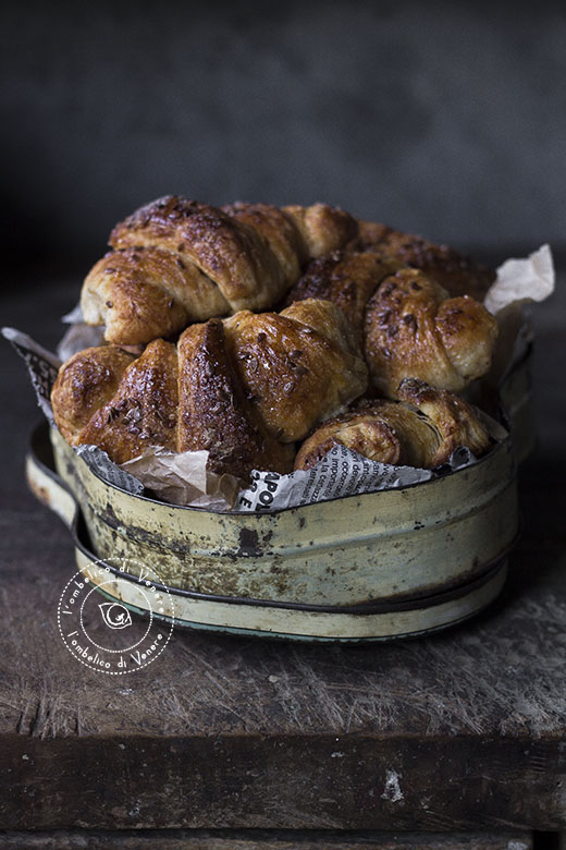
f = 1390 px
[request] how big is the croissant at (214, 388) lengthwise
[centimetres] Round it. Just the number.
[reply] 13
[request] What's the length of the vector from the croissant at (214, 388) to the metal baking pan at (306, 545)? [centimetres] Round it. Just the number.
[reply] 7
